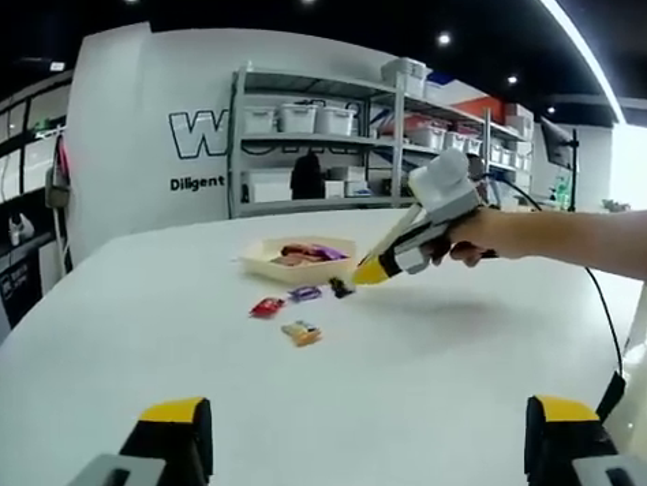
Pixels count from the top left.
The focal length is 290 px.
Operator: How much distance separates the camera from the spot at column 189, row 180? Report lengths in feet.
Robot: 8.0 feet
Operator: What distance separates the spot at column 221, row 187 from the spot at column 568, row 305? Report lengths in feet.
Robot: 8.9 feet
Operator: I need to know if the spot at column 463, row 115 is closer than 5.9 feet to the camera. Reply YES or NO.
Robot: NO
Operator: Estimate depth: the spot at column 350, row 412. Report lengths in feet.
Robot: 0.6 feet
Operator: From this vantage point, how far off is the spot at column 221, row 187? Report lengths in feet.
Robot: 8.5 feet
